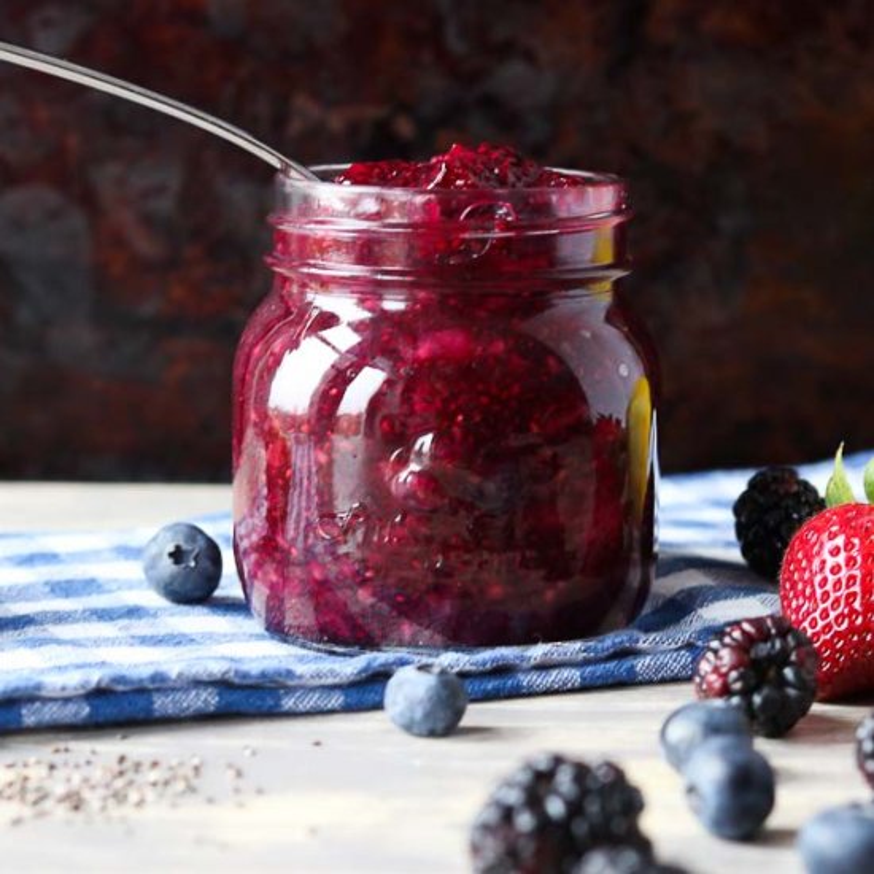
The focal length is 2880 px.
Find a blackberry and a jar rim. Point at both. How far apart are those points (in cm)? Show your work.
Blackberry: at (761, 672), depth ≈ 52.3 cm
Jar rim: at (560, 199), depth ≈ 54.8 cm
Difference in the image plane ≈ 9.5 cm
Depth difference = 54.8 − 52.3 = 2.5 cm
Distance = √(difference in the image plane² + depth difference²) = √(9.5² + 2.5²) = 9.8 cm
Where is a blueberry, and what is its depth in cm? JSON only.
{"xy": [730, 787], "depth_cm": 47.6}
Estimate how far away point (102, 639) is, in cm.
56.7
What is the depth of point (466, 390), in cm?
53.8
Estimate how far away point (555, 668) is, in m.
0.55
